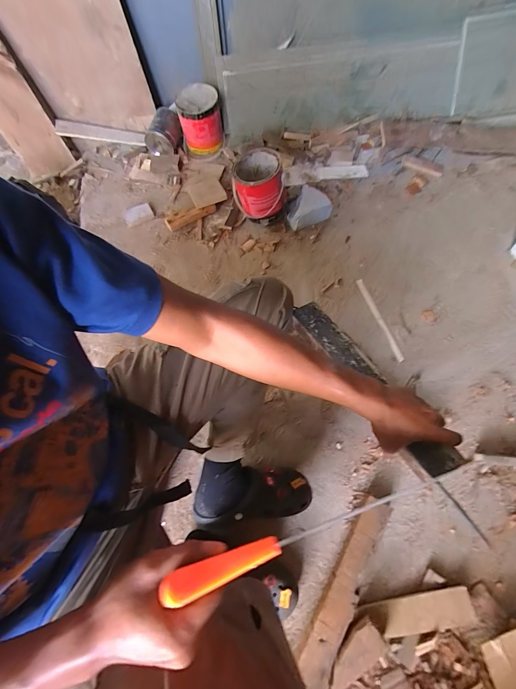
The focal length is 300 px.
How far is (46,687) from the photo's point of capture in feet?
0.787

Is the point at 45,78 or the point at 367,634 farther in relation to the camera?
the point at 45,78

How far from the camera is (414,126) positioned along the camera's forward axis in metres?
1.104

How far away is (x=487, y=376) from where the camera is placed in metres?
0.791

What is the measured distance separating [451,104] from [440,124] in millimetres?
111

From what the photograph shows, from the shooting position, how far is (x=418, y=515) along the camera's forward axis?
2.225ft

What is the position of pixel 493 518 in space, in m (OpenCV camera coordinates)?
(0.524, 0.388, 0.666)

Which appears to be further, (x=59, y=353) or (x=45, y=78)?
(x=45, y=78)

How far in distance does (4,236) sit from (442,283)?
1.010 m

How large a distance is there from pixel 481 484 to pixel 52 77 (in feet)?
5.623

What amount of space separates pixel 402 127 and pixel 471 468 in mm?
1154

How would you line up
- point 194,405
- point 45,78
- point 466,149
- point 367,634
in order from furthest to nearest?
point 466,149 → point 45,78 → point 367,634 → point 194,405

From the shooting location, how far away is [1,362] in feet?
0.706

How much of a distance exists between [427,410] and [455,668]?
56.3 centimetres

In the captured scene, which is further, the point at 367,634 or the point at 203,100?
the point at 203,100

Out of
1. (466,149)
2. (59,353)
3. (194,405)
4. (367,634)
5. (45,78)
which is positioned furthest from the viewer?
(466,149)

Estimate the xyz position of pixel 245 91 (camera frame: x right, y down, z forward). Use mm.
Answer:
(-46, -917, 1083)

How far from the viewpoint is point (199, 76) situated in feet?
3.519

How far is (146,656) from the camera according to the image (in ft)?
0.759

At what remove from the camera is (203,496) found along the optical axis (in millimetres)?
613

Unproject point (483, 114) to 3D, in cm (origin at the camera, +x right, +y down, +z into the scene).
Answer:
(90.9, -92.5, 120.4)

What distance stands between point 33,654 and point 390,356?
0.835m

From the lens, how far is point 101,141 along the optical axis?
113.6cm
